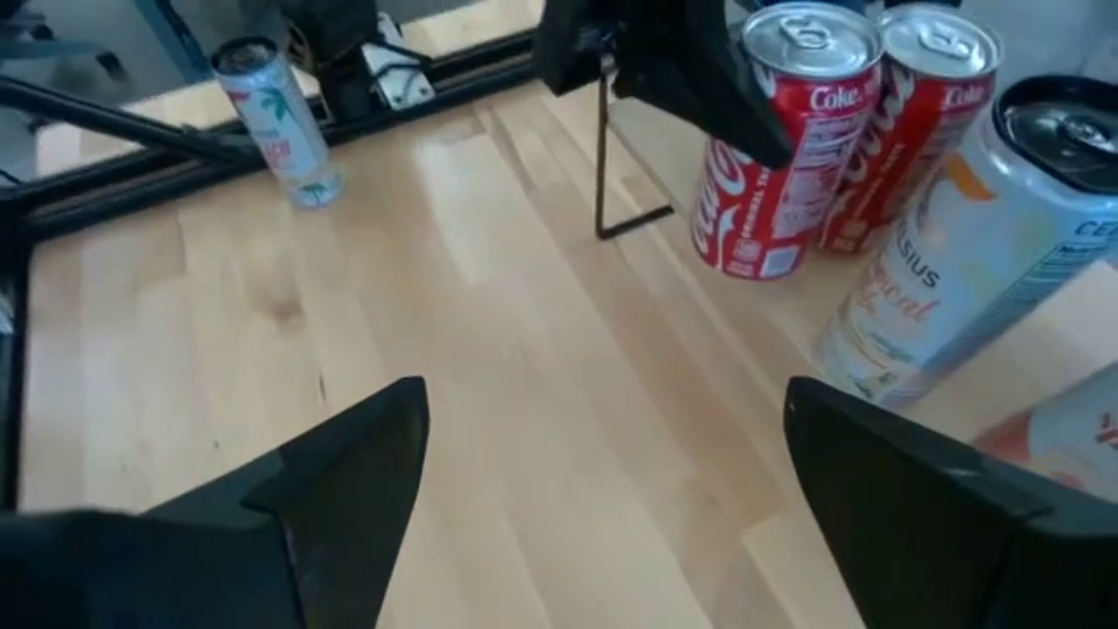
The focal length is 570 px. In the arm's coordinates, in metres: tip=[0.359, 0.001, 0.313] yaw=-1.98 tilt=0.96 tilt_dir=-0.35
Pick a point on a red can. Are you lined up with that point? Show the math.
Red can: pixel (940, 49)
Where the gripper would land, going straight down: (614, 618)
Error right in the picture ≈ 0.156 m
Error up in the picture ≈ 0.193 m
Picture right, in the arm's axes = (cos(yaw), sin(yaw)) = (cos(-1.98), sin(-1.98)) = (-0.398, -0.917)
Picture up, in the arm's axes = (-sin(yaw), cos(yaw)) = (0.917, -0.398)
Move = error right * picture right + error up * picture up = 0.156 * (-0.398, -0.917) + 0.193 * (0.917, -0.398) = (0.115, -0.220) m
New position = tip + move = (0.359, 0.001) + (0.115, -0.220) = (0.474, -0.219) m
Distance to move = sqrt(0.115^2 + (-0.220)^2) = 0.248 m
Lined up (within 0.02 m)? 0.248 >= 0.02, so no
